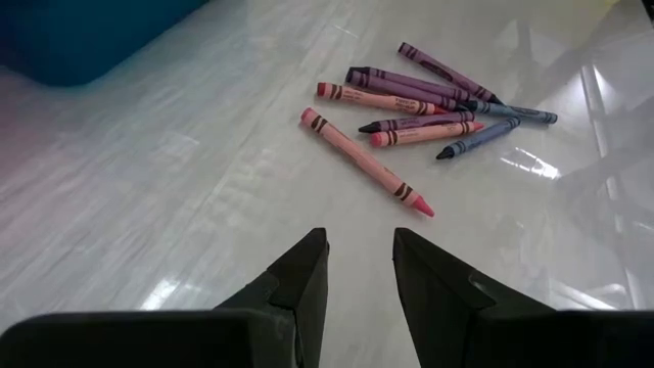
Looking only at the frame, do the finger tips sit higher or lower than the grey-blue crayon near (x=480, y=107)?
lower
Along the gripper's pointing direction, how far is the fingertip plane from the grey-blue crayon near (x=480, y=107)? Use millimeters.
approx. 150 millimeters
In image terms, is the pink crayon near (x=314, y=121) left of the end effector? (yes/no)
yes
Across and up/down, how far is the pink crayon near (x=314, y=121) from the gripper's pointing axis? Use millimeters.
left by 19 millimeters; up by 27 millimeters
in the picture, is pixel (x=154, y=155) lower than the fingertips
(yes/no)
no
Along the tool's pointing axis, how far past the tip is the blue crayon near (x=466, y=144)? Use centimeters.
approx. 11.3 centimeters
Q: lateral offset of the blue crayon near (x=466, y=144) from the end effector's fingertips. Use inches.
right by 3.0 inches
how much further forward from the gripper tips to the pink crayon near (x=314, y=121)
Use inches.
approx. 3.7 inches
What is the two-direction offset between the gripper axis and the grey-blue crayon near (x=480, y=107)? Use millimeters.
right by 100 millimeters; up by 28 millimeters
